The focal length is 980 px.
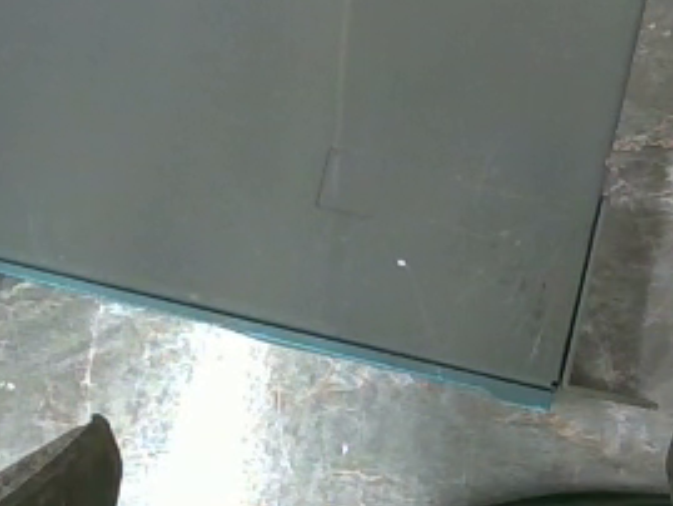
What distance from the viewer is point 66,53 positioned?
0.750 feet

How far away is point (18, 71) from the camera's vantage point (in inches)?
9.08

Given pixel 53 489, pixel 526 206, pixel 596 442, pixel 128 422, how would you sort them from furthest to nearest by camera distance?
pixel 128 422 > pixel 596 442 > pixel 526 206 > pixel 53 489

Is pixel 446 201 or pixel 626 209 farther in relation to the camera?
pixel 626 209

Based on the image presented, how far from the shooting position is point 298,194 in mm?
213

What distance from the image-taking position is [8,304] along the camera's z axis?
0.891 ft

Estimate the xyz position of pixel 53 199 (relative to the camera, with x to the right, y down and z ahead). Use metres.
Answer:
(-0.063, -0.012, 0.225)

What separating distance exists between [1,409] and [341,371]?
0.310 feet

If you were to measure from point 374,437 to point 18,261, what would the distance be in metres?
0.095

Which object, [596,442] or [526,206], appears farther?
[596,442]

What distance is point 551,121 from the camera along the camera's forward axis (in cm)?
20.4

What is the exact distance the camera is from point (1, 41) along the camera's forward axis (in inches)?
9.15

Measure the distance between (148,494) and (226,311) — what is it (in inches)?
2.81

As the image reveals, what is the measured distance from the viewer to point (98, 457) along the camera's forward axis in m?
0.143

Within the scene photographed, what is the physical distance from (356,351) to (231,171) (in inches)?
1.89

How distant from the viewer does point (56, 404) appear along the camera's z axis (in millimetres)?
266

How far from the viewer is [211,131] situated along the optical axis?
21.9 cm

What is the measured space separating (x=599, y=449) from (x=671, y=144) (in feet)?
0.256

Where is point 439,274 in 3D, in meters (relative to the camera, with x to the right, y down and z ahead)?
(0.022, 0.005, 0.205)

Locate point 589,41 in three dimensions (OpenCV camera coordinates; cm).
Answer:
(5.3, -4.4, 20.5)

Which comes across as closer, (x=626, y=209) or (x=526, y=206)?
(x=526, y=206)

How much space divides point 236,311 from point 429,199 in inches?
1.89

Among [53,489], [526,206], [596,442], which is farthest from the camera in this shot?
[596,442]
